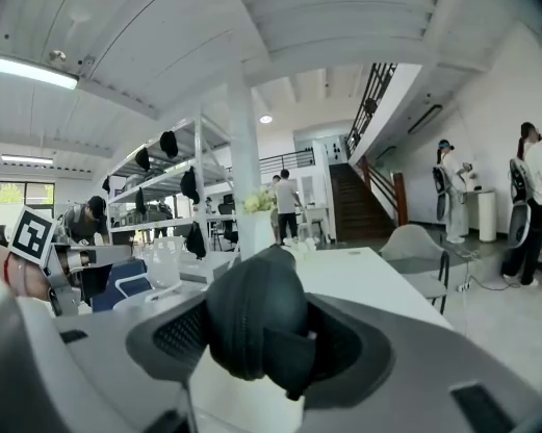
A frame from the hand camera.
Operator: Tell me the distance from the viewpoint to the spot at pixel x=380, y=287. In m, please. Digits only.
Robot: 0.37
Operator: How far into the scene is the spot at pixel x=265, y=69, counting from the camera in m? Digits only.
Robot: 1.41
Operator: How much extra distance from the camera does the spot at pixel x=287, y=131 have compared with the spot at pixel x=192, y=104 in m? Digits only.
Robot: 4.72
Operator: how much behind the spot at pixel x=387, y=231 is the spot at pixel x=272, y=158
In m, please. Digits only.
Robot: 3.70
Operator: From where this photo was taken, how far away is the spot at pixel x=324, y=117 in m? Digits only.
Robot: 6.00
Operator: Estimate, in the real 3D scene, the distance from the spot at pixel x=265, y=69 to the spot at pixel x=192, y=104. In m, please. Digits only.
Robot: 1.13
